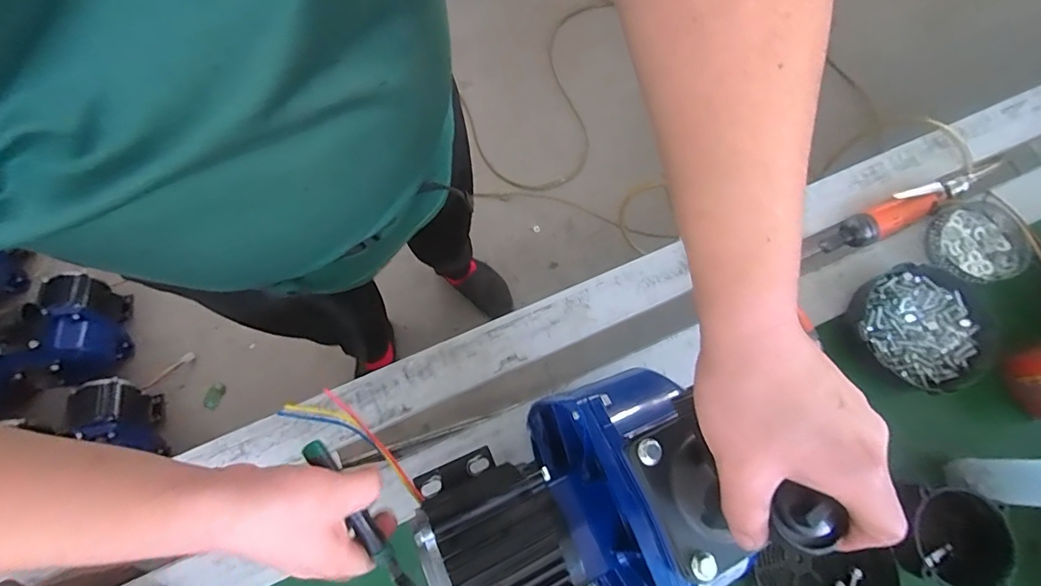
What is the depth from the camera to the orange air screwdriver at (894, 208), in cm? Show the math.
Opposite edges: (814, 252), (974, 175)
Physical span across the line of sight: about 22.5 cm
Span in pixels = sqrt((974 - 814)^2 + (252 - 175)^2) = 178 px
Focal length: about 500 px
Depth = focal length * physical span / span in pixels = 500 * 22.5 / 178 = 63.2 cm
